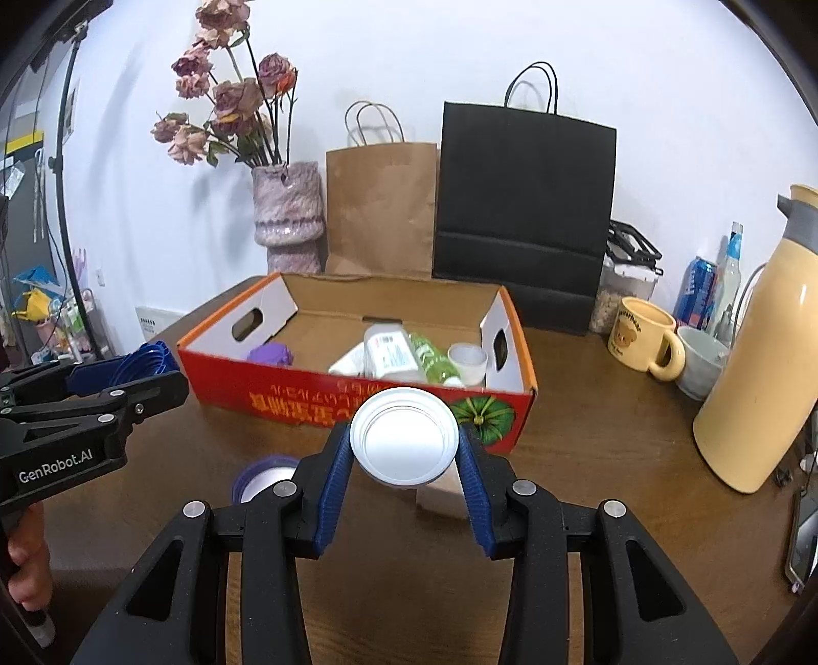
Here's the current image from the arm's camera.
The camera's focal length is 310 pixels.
With y pointing up, when moving the mouse from the white cap at (403, 442) to the yellow mug, is the vertical offset positive or negative? Format: JSON -> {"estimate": "positive"}
Suppose a camera move to centre the yellow mug is too small. Which side of centre will the yellow mug still be on, right or left? Format: JSON -> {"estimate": "right"}
If a person described the yellow mug as being to the left of the green bottle at (435, 358) here, did they make an error? Format: JSON -> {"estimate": "yes"}
Dragging both straight at the camera, does the yellow mug reach it before the white cap at (403, 442)? Format: JSON -> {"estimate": "no"}
Suppose a radar at the camera lens pinged once. Would the echo off the white cap at (403, 442) arrive after the echo off the green bottle at (435, 358)? Format: JSON -> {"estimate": "no"}
